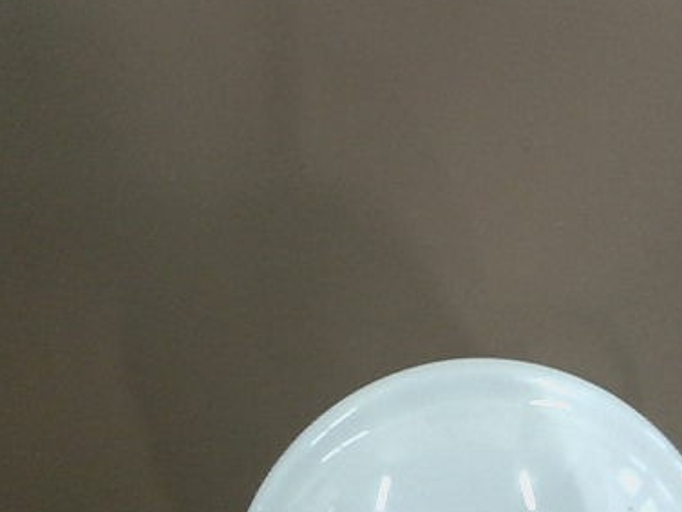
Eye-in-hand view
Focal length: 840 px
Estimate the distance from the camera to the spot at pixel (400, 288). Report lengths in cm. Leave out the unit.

29.5

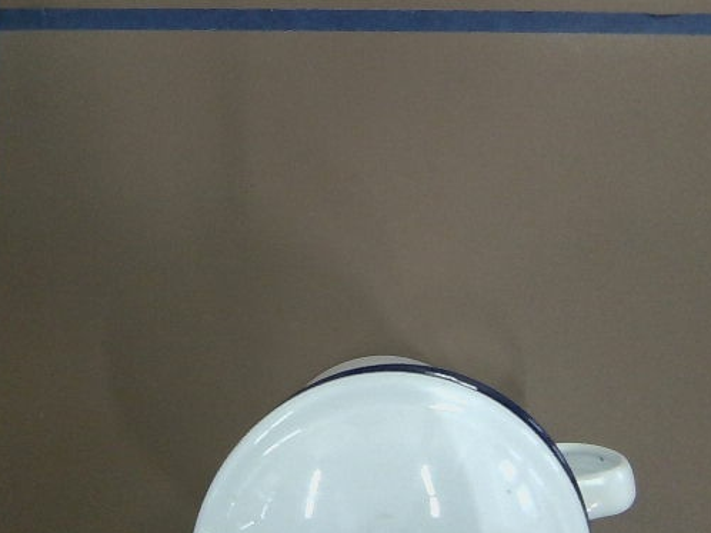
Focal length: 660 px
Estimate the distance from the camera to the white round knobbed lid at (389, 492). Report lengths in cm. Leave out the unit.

17.3

